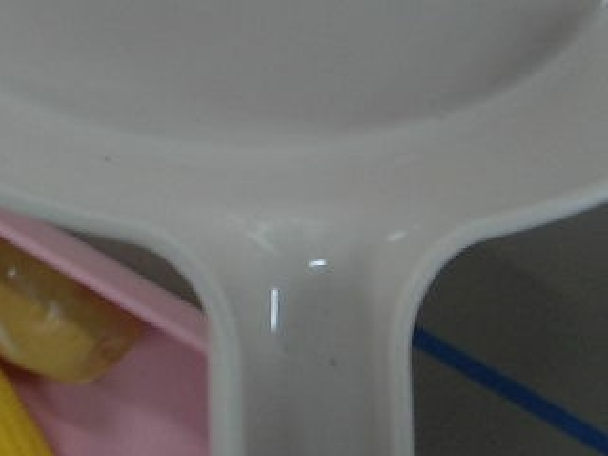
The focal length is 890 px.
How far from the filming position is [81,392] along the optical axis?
463 mm

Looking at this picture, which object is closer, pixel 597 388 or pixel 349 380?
pixel 349 380

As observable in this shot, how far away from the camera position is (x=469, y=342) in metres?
0.475

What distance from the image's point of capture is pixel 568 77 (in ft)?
0.610

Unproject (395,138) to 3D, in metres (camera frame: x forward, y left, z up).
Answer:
(0.185, -0.019, 0.019)

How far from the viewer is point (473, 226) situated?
138 mm

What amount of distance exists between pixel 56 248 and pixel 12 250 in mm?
32

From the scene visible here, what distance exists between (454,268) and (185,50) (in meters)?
0.310

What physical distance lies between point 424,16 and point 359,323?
81 millimetres

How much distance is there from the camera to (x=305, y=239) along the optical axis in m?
0.143

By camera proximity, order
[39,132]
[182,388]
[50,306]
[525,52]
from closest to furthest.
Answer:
1. [39,132]
2. [525,52]
3. [50,306]
4. [182,388]

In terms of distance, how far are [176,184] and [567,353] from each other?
1.199 feet

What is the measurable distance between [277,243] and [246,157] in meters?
0.042

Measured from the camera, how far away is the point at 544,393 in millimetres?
481

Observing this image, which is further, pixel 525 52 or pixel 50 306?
pixel 50 306

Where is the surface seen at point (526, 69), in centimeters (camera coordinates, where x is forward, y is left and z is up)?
(19.2, -4.8, 3.4)

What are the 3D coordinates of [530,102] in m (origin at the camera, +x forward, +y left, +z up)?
(0.185, -0.047, 0.026)

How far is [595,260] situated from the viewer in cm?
47.6

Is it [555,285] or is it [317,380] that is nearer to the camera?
[317,380]

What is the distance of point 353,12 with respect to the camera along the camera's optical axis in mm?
187

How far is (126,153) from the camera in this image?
0.174 metres

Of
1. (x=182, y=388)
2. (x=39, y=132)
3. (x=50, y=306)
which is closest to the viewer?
(x=39, y=132)

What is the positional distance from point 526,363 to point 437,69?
1.048ft
